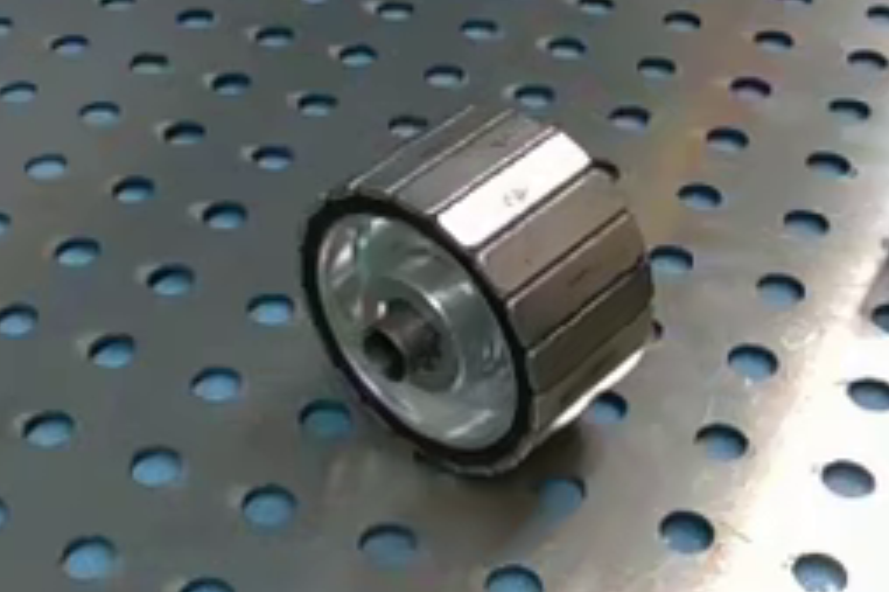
Wider than 7 centimetres? I mean the metal roller at <477, 281>. True or false?
Answer: False.
depth from camera for the metal roller at <477, 281>
Give it in cm.
Answer: The range from the camera to the metal roller at <477, 281> is 15.8 centimetres.
